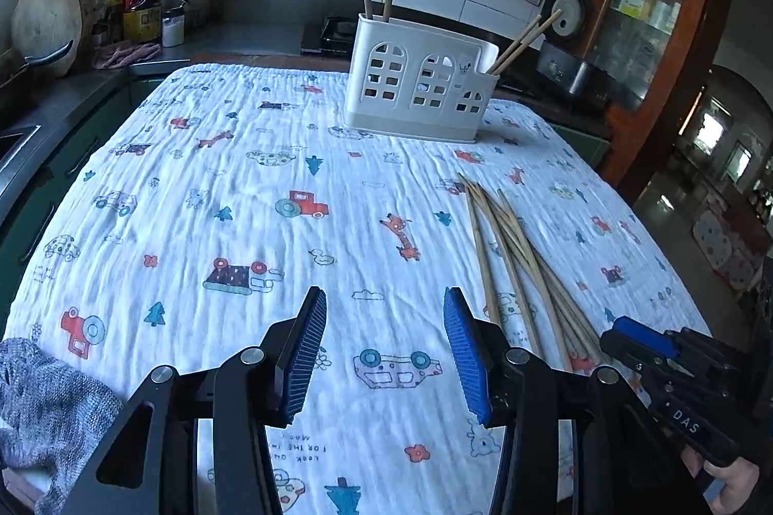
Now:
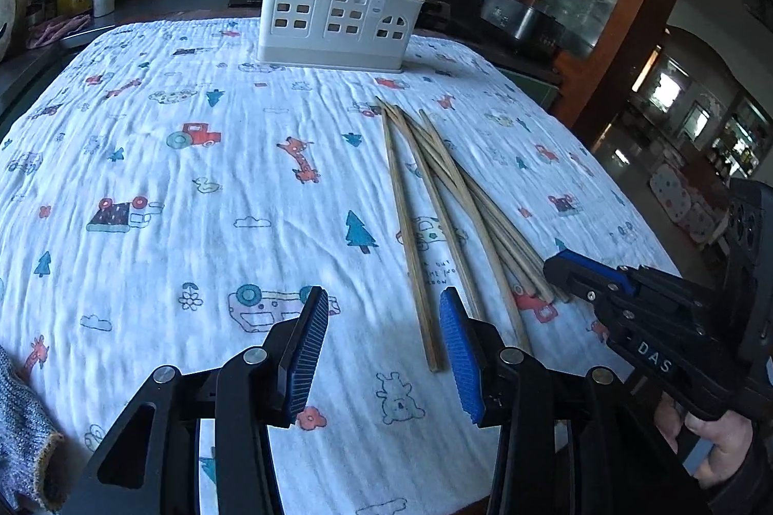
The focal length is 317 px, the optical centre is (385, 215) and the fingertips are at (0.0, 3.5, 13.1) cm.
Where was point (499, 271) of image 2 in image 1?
[560, 339]
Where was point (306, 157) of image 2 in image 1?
[407, 235]
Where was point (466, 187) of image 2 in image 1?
[537, 265]
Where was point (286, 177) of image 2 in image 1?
[391, 254]
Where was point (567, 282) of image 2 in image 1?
[619, 354]
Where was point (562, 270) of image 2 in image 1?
[616, 343]
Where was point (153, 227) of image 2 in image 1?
[277, 293]
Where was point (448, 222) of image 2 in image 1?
[523, 298]
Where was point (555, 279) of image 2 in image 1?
[608, 350]
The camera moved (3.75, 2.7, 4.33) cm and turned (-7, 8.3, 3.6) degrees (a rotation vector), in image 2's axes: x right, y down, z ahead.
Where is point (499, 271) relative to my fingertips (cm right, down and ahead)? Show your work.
Same point in image 1: (560, 339)
Lens distortion: too large to triangulate
Depth: about 19.4 cm
Right of the camera: about 7.4 cm
Down from the camera: about 3.6 cm
Offset = (right, down, depth) - fingertips = (7.4, 3.6, 19.4) - (0.0, 3.5, 13.1) = (7.4, 0.1, 6.3) cm
Between the fingers? no
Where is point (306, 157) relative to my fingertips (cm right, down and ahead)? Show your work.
Same point in image 1: (407, 235)
Lens distortion: small
With the camera's turn undone = (407, 235) rotated by (7, -8.3, -3.6) degrees = (361, 196)
Shift in x = 361 - 306 = 55 px
Pixels from centre = 361 - 385 = -24 px
Depth = (focal length * move right - pixels from centre * move ahead) / shift = (317 * 3.75 - (-24) * 4.33) / 55 = (1188.75 - (-103.92)) / 55 = 1292.67 / 55 = 23.5 cm
Right of the camera: about -6.0 cm
Down from the camera: about -4.4 cm
Offset = (right, down, depth) - fingertips = (-6.0, -4.4, 23.5) - (0.0, 3.5, 13.1) = (-6.0, -7.9, 10.4) cm
Between the fingers? no
